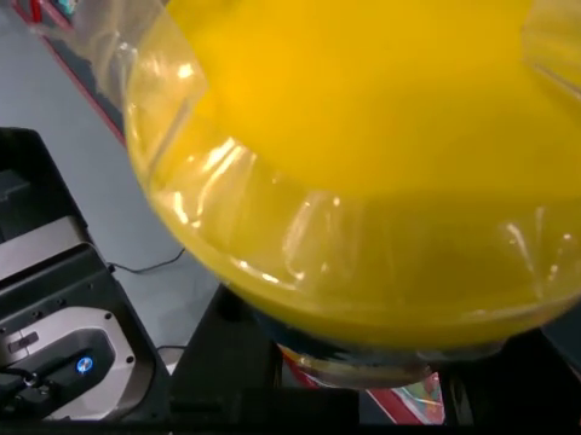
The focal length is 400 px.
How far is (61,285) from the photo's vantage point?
490 millimetres

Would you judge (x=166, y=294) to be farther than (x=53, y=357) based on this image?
Yes

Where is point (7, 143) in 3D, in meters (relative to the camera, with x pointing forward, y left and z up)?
(0.577, 0.386, 0.102)

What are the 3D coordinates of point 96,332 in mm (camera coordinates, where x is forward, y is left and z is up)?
(458, 214, -128)

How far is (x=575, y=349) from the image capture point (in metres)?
0.229

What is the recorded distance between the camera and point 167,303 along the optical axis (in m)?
1.260

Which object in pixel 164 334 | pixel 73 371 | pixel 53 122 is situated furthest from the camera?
pixel 53 122

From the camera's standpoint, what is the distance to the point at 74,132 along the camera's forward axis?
5.536ft

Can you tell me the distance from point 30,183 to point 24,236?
90 millimetres

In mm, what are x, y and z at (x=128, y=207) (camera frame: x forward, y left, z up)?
(1474, 575, 36)

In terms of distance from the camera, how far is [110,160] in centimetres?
159.4

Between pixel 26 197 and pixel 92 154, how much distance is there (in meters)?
1.180

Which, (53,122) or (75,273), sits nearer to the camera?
(75,273)

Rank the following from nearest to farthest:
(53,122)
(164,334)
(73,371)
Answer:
1. (73,371)
2. (164,334)
3. (53,122)

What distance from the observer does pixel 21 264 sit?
483 millimetres

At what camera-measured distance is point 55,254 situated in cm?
49.2

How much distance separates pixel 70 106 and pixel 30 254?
4.974ft

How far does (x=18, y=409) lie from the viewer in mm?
422

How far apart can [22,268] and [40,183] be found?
0.134m

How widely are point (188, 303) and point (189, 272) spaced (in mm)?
108

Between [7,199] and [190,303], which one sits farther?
[190,303]

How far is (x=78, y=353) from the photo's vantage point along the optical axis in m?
0.459

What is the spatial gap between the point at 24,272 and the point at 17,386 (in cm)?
12.3
